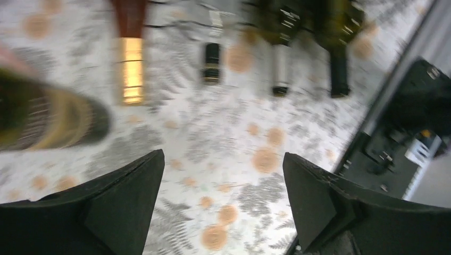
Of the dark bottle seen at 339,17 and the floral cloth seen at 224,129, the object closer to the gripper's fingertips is the floral cloth.
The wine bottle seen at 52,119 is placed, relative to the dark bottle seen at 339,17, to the left in this shot.
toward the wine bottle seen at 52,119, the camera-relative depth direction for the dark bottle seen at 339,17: closer
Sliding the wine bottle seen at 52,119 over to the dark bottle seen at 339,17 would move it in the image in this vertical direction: up.
